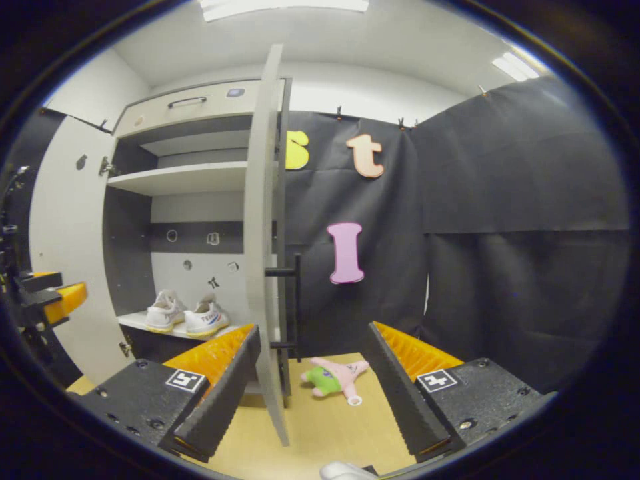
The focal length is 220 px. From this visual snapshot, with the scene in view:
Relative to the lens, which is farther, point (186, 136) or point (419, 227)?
point (419, 227)

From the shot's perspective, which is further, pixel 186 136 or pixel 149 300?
pixel 149 300

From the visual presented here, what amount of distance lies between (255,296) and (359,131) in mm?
1177

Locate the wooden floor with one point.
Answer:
(322, 427)

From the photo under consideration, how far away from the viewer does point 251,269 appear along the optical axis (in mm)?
178

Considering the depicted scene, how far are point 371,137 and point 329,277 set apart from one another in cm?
89.6

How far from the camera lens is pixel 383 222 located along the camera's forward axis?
105.7cm

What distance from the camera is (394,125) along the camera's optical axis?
3.504 feet

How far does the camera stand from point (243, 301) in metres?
0.706

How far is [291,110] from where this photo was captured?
39.10 inches

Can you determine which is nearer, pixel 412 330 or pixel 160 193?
pixel 160 193

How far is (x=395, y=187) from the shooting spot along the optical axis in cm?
106.7

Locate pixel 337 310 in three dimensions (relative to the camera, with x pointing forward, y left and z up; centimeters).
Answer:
(102.6, -9.0, -40.4)

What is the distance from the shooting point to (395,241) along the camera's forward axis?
106.1 cm

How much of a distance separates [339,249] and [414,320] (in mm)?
671

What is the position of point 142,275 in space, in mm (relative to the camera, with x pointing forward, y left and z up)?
(557, 636, -142)

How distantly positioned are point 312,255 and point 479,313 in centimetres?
85.8

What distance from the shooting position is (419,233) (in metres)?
1.071
